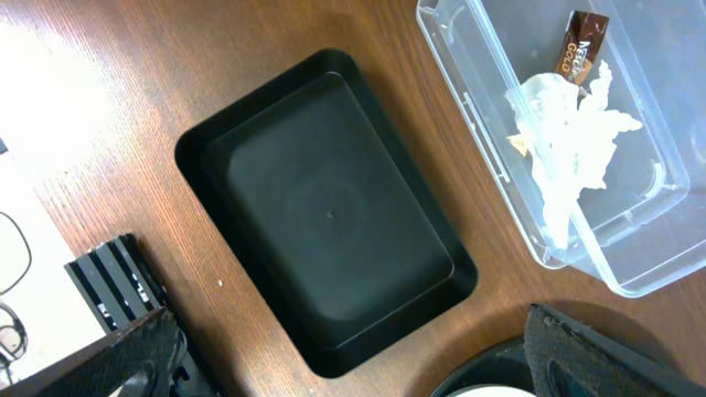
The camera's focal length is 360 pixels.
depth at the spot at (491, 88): 34.3 centimeters
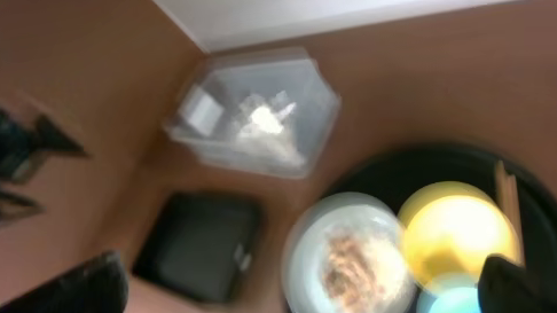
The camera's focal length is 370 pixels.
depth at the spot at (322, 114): 71.1 centimeters
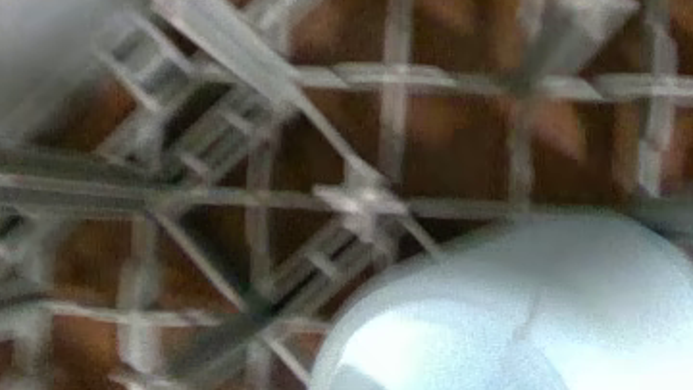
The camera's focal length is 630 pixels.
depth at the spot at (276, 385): 19.0 centimeters
